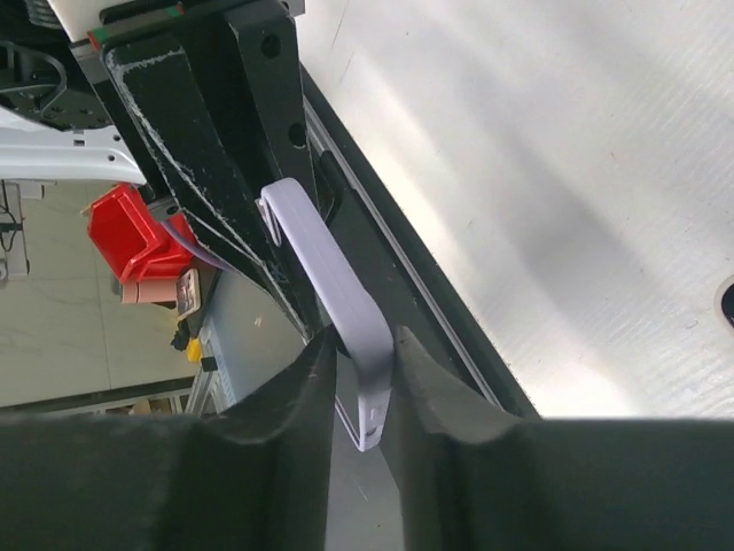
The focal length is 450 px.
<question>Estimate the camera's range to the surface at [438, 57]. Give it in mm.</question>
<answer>331 mm</answer>
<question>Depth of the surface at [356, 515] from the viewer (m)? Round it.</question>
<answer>0.44 m</answer>
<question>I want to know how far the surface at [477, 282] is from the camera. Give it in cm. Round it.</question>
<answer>31 cm</answer>
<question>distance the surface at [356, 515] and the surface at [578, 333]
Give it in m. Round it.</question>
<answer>0.31 m</answer>
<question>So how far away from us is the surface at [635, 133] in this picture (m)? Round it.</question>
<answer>0.22 m</answer>
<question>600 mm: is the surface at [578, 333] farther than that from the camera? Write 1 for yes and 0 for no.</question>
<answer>0</answer>
